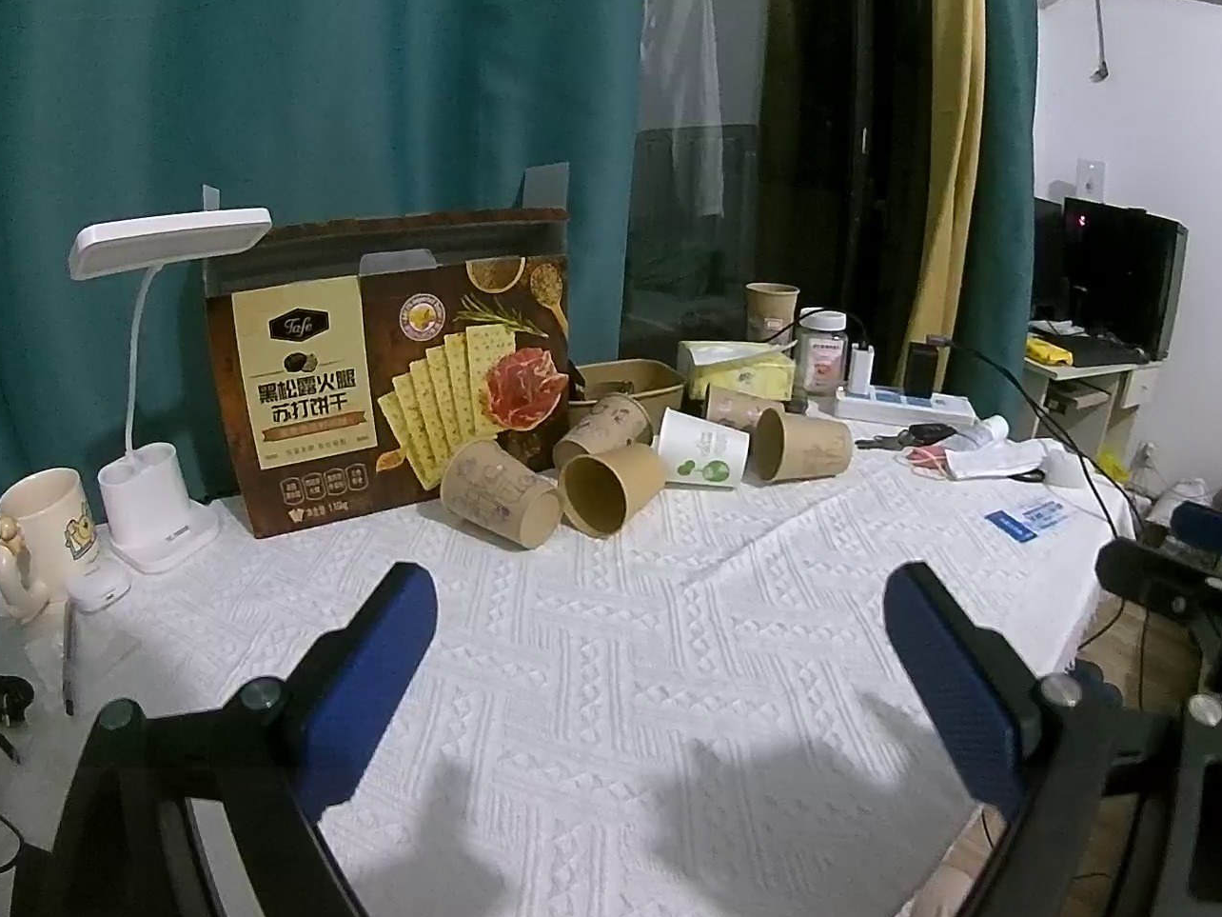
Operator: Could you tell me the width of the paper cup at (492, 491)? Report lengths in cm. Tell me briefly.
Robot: That'd be about 6.0 centimeters.
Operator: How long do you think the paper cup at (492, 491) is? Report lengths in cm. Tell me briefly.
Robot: Around 10.2 centimeters long.
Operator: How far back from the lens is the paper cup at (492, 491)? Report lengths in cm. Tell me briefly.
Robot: Looks like 44.4 centimeters.
